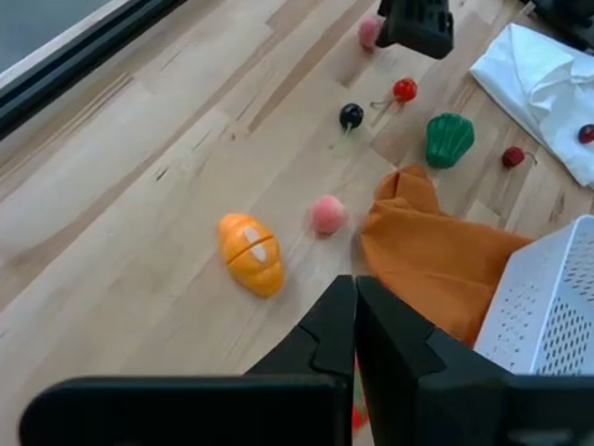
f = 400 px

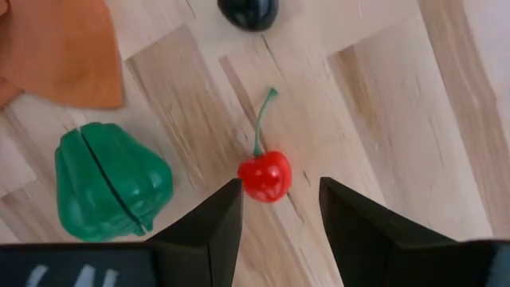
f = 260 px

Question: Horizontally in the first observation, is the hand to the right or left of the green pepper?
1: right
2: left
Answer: 2

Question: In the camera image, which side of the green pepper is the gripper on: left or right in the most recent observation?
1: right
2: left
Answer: 1

